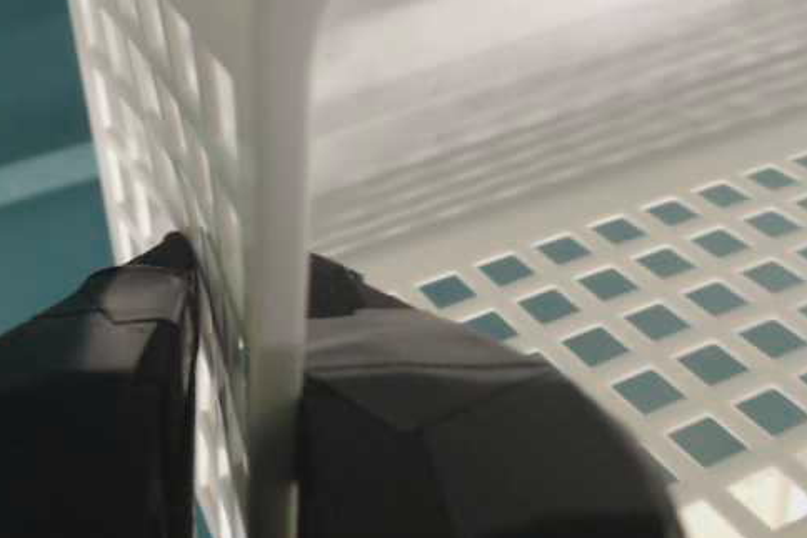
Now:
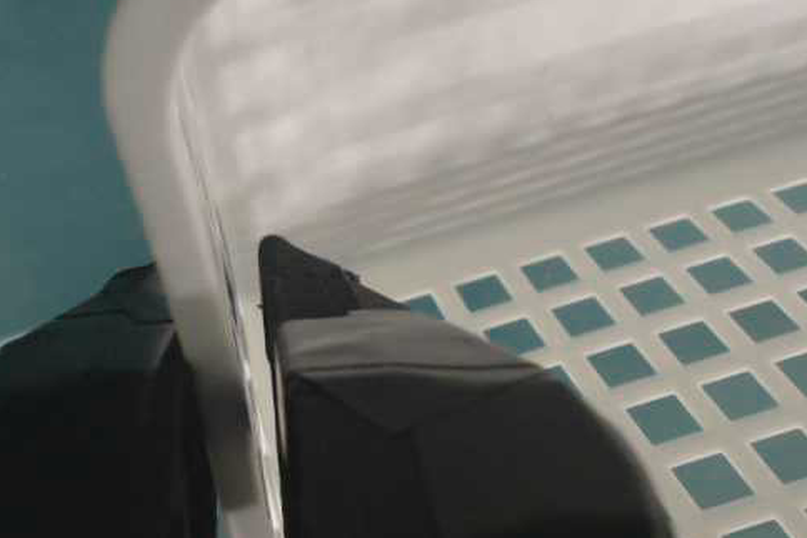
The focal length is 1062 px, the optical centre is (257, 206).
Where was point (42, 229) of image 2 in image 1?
out of view
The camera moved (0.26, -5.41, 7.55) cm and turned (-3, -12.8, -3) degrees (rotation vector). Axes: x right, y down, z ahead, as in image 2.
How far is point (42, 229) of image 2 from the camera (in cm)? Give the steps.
Match in image 1: out of view, so can't triangulate
Estimated depth ≈ 25.0 cm
